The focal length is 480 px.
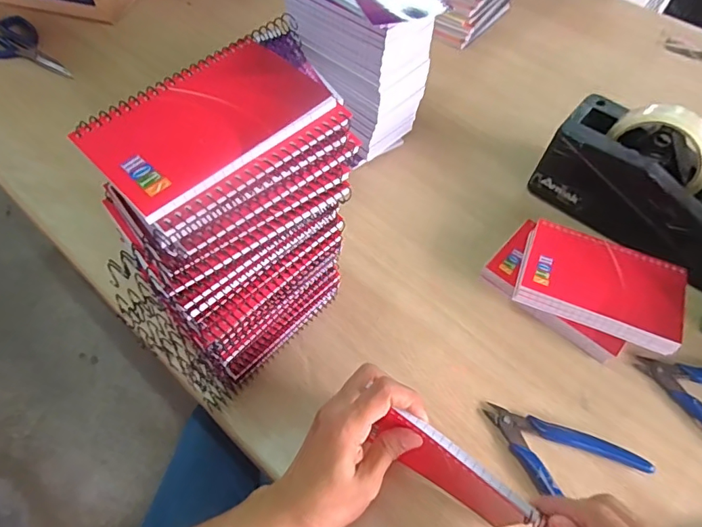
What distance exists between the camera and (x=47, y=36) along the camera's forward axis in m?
0.703

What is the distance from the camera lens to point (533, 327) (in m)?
0.467

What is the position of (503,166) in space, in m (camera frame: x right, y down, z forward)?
(0.174, -0.112, 0.574)

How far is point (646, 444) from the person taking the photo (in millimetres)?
421

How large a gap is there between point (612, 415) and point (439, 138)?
1.133ft

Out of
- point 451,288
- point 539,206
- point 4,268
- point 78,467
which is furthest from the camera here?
point 4,268

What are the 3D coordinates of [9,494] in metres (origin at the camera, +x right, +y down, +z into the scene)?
(-0.883, 0.596, 1.188)

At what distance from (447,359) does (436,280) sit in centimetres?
8.2

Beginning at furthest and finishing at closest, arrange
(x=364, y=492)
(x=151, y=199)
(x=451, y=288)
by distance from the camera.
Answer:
(x=451, y=288), (x=364, y=492), (x=151, y=199)

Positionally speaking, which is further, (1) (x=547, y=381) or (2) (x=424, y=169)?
(2) (x=424, y=169)

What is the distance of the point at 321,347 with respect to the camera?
44.1cm

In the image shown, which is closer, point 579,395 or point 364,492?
point 364,492

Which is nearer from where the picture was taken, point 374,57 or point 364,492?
point 364,492

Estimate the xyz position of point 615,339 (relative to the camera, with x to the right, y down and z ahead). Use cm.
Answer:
(22.6, 6.5, 44.1)

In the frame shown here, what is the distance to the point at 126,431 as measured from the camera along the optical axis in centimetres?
127.1

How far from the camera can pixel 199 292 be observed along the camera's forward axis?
289mm

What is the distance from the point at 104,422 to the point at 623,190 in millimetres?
1313

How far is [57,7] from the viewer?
71.7cm

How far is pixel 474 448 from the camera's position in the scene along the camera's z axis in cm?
41.1

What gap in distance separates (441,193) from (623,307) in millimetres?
214

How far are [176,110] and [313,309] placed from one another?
23.2 centimetres

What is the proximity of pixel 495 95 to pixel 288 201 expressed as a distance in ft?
1.464

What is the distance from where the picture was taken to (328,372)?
16.92 inches
